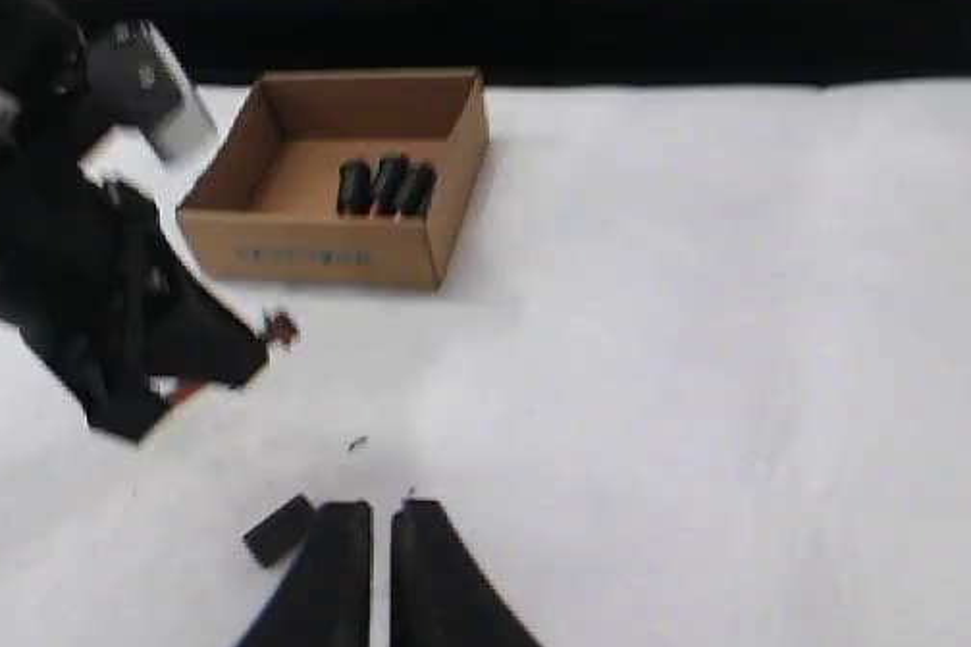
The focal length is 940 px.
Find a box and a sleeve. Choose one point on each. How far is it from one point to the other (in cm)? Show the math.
Box: pixel (259, 249), depth ≈ 52.3 cm
Sleeve: pixel (276, 532), depth ≈ 41.4 cm
Offset in the image plane ≈ 13.4 cm
Depth offset = 52.3 − 41.4 = 10.9 cm
Total distance = √(offset in the image plane² + depth offset²) = √(13.4² + 10.9²) = 17.3 cm
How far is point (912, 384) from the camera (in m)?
0.408
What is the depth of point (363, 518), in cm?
10.7
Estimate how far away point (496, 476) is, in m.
0.420
